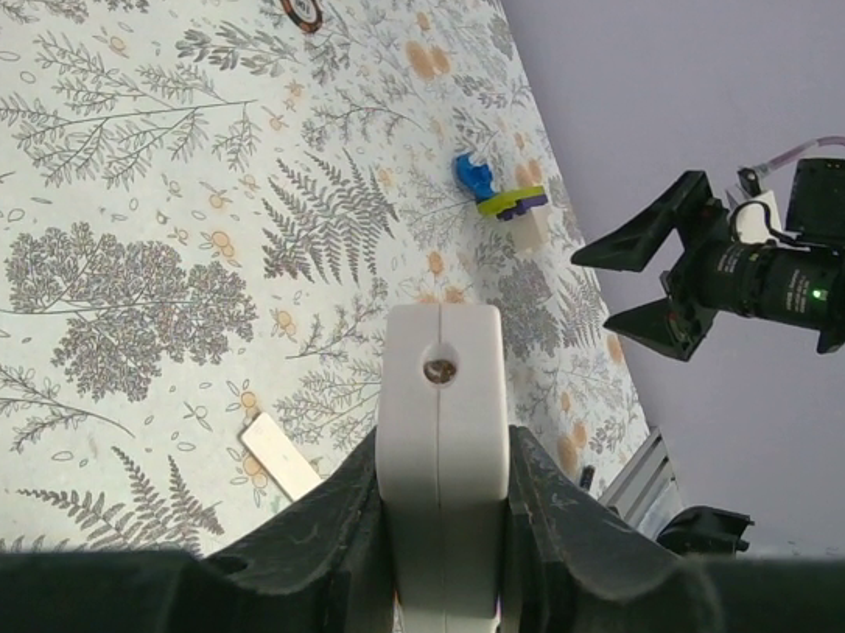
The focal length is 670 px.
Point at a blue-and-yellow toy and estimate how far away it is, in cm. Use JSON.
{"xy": [506, 204], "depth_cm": 64.7}
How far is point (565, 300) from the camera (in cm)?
75.9
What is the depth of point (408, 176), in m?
0.565
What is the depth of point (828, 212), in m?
0.460
